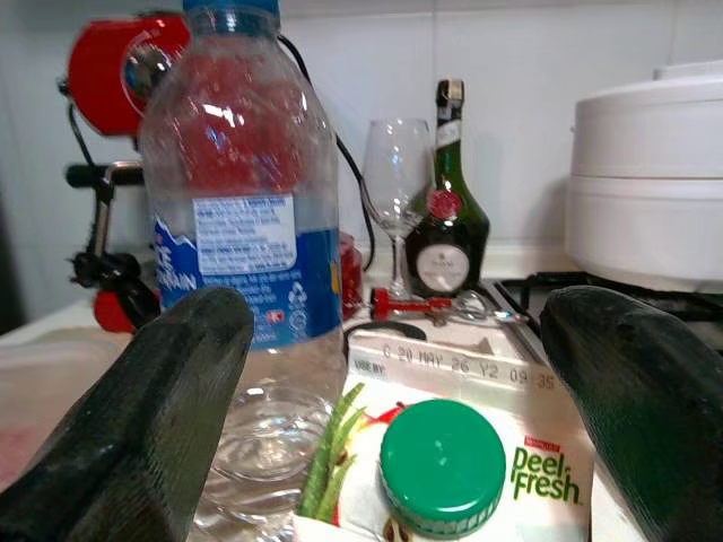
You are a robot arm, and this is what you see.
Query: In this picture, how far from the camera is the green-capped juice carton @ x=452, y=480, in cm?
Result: about 9.6 cm
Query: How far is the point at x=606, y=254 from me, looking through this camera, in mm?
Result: about 404 mm
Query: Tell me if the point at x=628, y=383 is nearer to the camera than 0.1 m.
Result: yes
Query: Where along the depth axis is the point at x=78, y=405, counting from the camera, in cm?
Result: about 5.9 cm
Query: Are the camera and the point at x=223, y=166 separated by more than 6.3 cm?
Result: yes
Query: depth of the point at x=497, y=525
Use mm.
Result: about 96 mm
